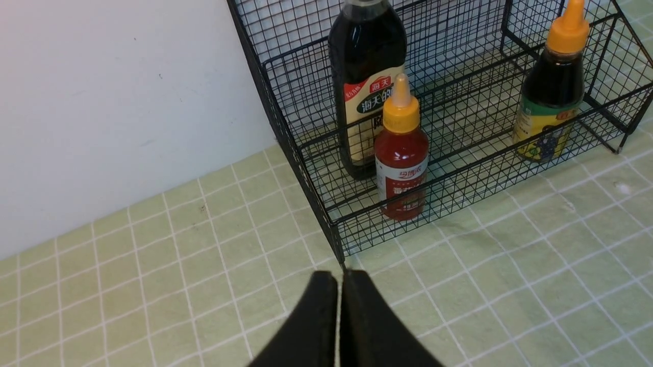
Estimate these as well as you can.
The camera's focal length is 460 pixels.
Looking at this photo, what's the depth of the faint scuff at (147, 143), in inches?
Roughly 22.0 inches from the viewpoint.
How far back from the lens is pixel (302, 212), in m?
The camera is 0.574 meters from pixel (302, 212).
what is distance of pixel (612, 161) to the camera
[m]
Roughly 0.559 meters from the viewpoint.
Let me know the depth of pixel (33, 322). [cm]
Roughly 53.4 centimeters from the viewpoint.
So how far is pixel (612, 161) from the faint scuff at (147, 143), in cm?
Looks like 56.3 centimeters.
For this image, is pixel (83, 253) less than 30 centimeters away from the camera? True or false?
false
